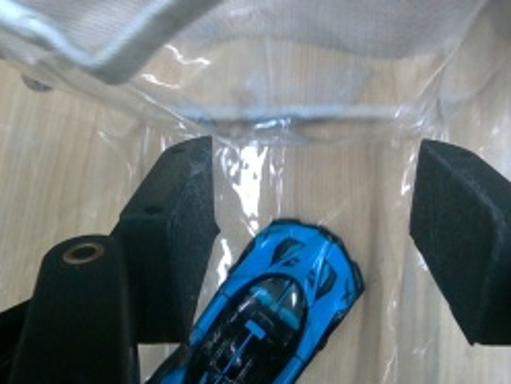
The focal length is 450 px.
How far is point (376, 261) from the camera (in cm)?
26.5
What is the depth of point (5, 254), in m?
0.324
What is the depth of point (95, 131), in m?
0.327
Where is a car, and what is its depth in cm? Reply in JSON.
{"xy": [270, 323], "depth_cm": 24.5}
